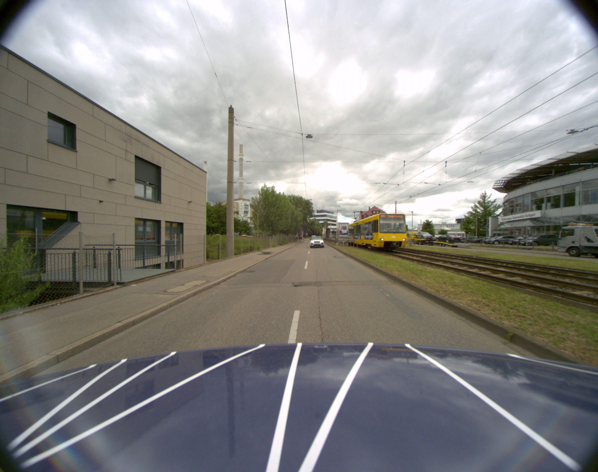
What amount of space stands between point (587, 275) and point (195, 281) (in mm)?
16073

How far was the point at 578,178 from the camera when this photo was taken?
28.0 m

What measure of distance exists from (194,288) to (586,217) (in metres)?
45.3

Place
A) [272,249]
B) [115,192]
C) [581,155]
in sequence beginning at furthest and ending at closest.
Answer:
[581,155], [272,249], [115,192]

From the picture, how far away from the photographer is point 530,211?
34712 millimetres

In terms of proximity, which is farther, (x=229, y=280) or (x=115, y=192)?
(x=115, y=192)

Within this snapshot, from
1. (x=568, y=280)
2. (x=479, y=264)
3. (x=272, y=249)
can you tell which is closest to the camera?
(x=568, y=280)

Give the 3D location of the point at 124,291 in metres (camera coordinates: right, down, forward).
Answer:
(-5.24, 1.60, 6.27)

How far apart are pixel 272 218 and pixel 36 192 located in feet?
86.1

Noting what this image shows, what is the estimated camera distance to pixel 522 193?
37.1 metres

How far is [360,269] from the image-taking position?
10.8m

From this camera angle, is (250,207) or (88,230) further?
(250,207)

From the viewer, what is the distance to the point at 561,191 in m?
30.1

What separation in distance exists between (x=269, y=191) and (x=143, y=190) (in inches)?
893

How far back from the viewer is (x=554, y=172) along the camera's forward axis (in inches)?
1418

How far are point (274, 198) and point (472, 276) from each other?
29922 millimetres

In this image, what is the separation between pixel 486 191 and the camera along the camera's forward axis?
57870 millimetres

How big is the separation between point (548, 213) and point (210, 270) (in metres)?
47.6

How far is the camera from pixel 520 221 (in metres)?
37.4

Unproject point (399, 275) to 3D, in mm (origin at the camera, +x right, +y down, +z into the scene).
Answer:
(3846, 1466, 8161)

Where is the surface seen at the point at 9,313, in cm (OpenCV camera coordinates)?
(-670, 173, 484)

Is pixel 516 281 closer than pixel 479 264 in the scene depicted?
Yes

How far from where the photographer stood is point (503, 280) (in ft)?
27.1
